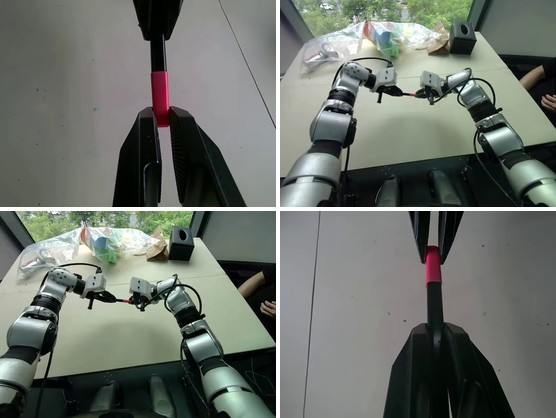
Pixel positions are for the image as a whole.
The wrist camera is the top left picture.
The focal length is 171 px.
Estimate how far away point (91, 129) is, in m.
0.173
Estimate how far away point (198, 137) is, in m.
0.067
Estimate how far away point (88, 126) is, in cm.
17.3
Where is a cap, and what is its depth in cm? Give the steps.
Location: (159, 97)
Edge pixels: (159, 71), (162, 126)
Apparent size = √((162 - 159)² + (126 - 71)²) = 55 px
Actual size ≈ 3.3 cm
Depth = focal length · actual size / apparent size = 171 · 3.3 / 55 = 10.3 cm
